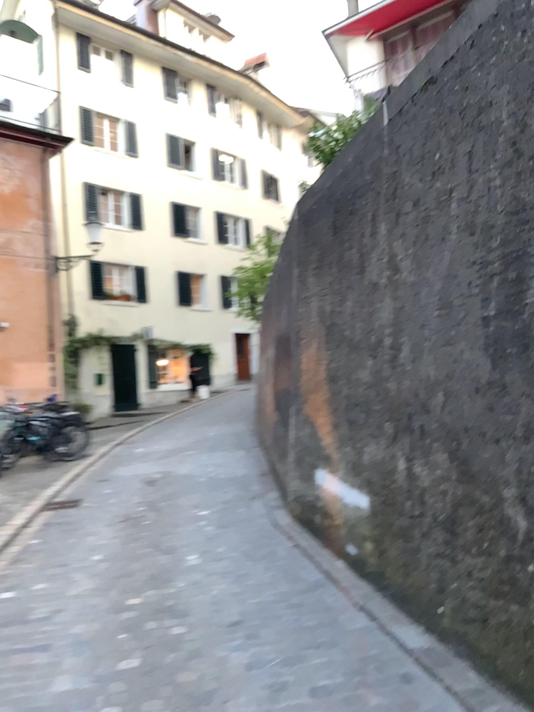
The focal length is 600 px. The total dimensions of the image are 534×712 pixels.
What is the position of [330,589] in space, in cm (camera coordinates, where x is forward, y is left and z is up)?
(360, -39, -145)

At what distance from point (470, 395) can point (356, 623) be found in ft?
4.61

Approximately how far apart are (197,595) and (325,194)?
9.76 ft

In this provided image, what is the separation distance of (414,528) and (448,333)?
0.99 m

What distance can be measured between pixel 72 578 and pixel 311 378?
2.19m

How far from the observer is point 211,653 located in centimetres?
287

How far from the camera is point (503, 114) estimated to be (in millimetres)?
2510

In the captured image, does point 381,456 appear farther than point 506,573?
Yes

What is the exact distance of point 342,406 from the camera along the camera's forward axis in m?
4.05

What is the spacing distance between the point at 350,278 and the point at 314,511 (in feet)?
5.78

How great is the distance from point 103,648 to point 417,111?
3214mm

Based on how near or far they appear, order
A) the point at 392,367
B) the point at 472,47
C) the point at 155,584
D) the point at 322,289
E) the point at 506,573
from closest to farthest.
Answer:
1. the point at 506,573
2. the point at 472,47
3. the point at 392,367
4. the point at 155,584
5. the point at 322,289

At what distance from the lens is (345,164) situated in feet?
13.9

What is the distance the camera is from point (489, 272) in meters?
2.55

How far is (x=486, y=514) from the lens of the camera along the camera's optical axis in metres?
2.45

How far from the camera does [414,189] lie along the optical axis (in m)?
3.20

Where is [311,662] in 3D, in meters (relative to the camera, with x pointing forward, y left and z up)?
(2.76, -0.21, -1.45)

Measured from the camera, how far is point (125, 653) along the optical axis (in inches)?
114

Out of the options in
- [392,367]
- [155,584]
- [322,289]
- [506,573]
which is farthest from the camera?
[322,289]

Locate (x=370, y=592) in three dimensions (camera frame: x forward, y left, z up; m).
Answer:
(3.40, -0.59, -1.39)

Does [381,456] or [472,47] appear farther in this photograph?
[381,456]

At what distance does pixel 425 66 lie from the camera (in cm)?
312
